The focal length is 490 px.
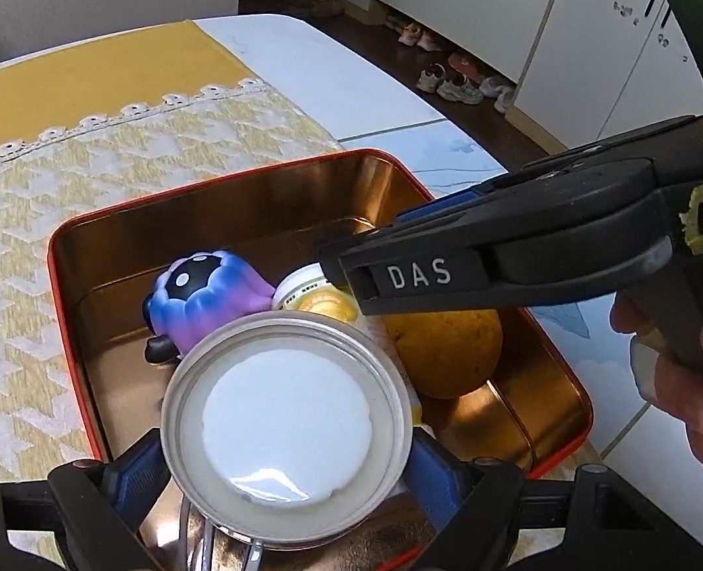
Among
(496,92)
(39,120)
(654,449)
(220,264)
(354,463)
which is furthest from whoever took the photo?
(496,92)

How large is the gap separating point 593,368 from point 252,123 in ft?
0.985

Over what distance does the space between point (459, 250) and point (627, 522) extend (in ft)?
0.241

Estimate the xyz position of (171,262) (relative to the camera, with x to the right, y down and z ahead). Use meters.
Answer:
(-0.093, -0.013, 0.243)

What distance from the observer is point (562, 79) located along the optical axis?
1701mm

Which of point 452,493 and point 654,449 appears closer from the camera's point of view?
point 452,493

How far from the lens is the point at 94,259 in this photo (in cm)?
21.0

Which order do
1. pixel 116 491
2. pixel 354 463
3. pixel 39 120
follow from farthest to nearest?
pixel 39 120 → pixel 354 463 → pixel 116 491

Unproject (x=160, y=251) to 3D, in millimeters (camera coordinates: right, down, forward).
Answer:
(-95, -18, 234)

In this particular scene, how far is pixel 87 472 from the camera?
89mm

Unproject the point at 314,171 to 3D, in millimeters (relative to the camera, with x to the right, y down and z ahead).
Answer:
(-19, -59, 251)

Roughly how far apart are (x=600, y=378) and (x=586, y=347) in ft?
0.076

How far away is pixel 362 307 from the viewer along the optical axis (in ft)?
0.472

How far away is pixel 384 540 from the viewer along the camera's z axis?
19.1cm

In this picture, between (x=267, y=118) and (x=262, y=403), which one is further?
(x=267, y=118)

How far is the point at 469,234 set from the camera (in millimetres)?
114

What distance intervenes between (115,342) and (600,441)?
27.3cm

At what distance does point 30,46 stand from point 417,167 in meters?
1.060

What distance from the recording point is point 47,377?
0.672 feet

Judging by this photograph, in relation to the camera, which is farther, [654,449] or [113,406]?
[654,449]

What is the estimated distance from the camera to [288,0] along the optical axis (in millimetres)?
2419

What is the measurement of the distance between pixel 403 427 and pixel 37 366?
188mm

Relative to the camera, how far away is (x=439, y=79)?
1990 millimetres
